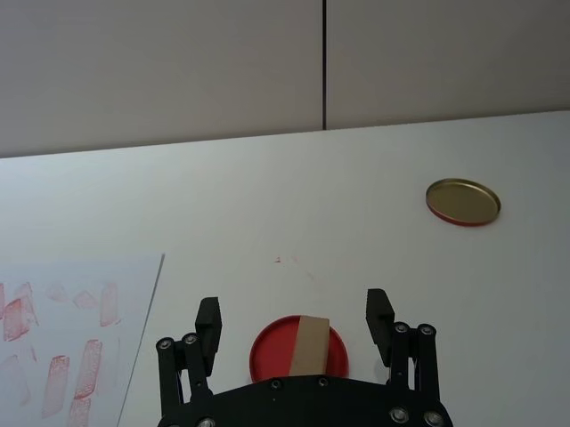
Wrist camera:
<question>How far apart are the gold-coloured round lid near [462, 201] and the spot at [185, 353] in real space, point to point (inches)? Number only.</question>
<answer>11.5</answer>
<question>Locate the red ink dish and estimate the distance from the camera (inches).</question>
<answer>[268, 355], 9.3 inches</answer>
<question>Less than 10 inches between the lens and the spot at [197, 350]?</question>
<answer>yes</answer>
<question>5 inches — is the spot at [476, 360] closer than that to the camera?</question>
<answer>no</answer>
